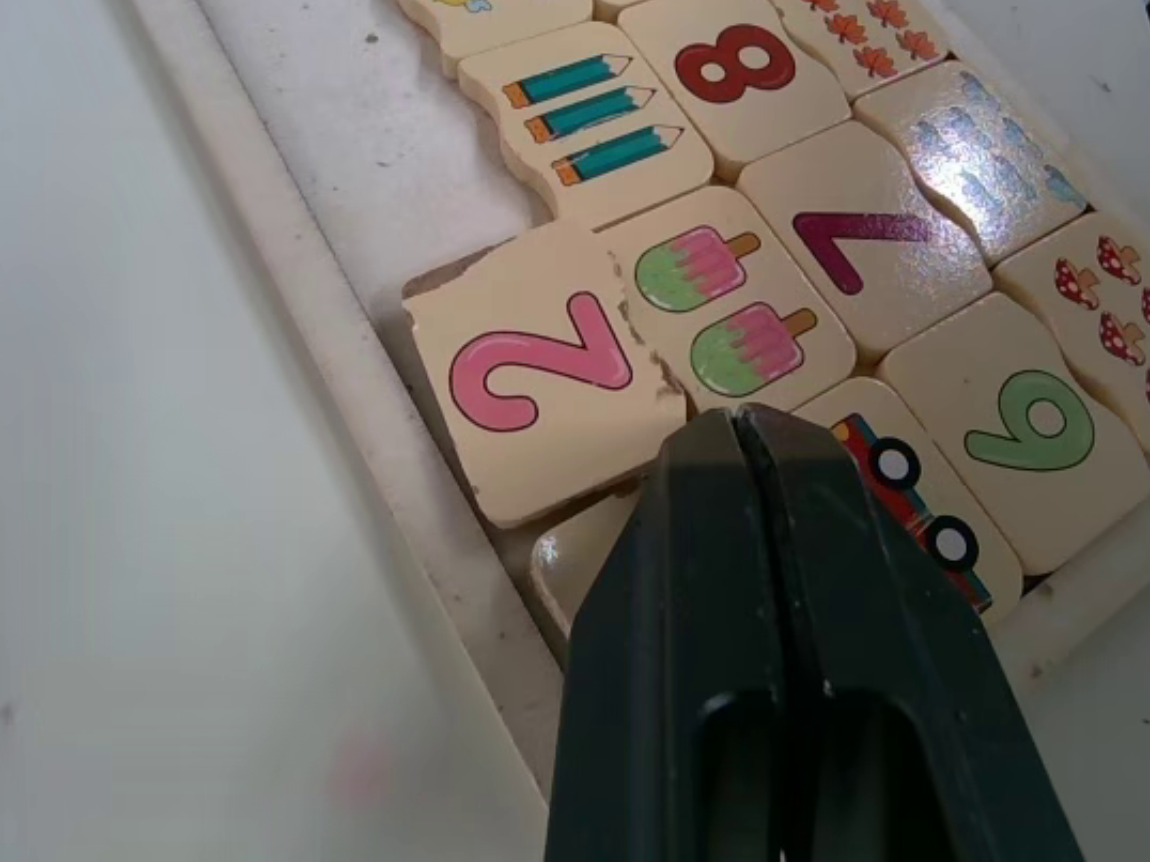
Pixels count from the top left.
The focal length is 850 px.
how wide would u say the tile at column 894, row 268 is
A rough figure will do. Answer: 4cm
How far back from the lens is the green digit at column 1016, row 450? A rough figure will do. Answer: 12cm
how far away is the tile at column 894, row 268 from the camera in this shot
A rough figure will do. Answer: 13cm
